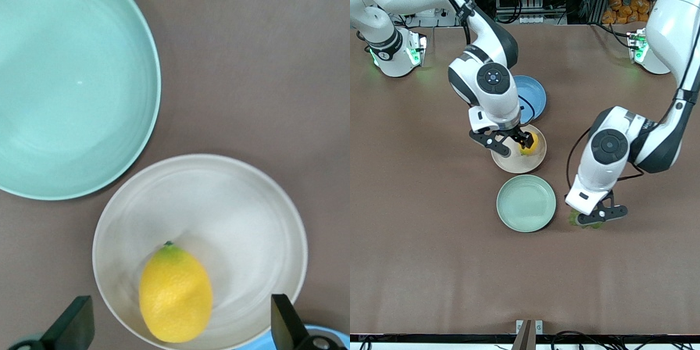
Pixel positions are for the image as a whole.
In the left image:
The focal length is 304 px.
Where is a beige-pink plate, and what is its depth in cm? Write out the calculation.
Position in the image: (248, 212)
Edges: (125, 327), (272, 179)
Size in the image = sqrt((272 - 125)**2 + (327 - 179)**2) = 209 px
Actual size ~ 19.5 cm
Depth = focal length * actual size / size in the image = 304 * 19.5 / 209 = 28.4 cm
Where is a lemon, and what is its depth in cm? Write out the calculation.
Position in the image: (175, 294)
Edges: (175, 245), (175, 342)
Size in the image = 342 - 245 = 97 px
Actual size ~ 8.0 cm
Depth = focal length * actual size / size in the image = 304 * 8.0 / 97 = 25.1 cm
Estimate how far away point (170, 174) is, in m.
0.274
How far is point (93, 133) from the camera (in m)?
0.277
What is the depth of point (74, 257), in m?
0.307
